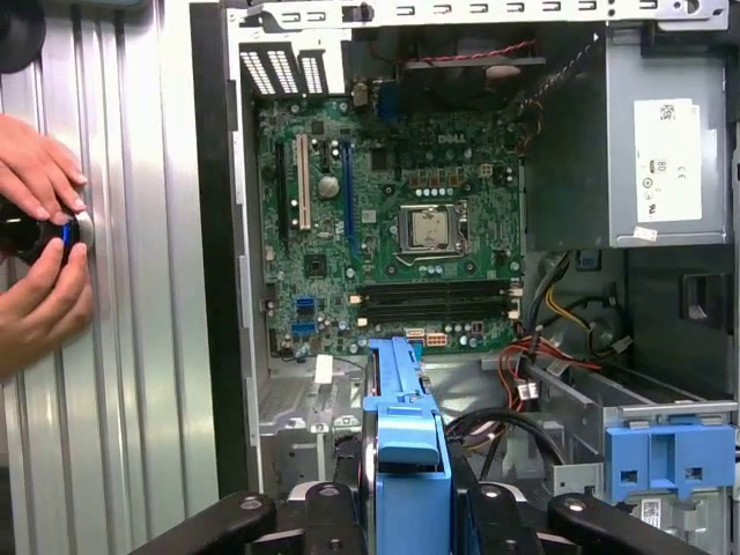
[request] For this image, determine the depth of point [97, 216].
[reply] Its depth is about 44.5 cm.
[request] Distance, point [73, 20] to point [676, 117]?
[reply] Around 52.4 cm, point to point.
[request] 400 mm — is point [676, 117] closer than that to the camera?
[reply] Yes.
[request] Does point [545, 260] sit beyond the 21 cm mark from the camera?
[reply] Yes.
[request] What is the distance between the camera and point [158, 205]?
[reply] Close to 44.5 cm.
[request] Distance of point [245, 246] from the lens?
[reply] Point [245, 246] sits about 28.2 cm away.
